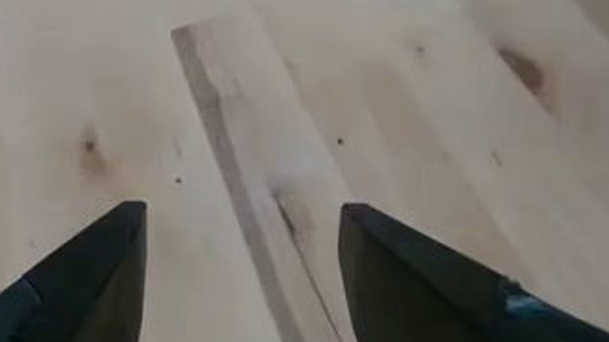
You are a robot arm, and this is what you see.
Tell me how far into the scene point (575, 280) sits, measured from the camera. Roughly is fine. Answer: 0.23 metres.
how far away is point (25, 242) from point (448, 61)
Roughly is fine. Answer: 0.20 metres.
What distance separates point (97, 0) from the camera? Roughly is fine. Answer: 0.31 metres.
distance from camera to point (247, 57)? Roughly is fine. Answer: 0.28 metres.
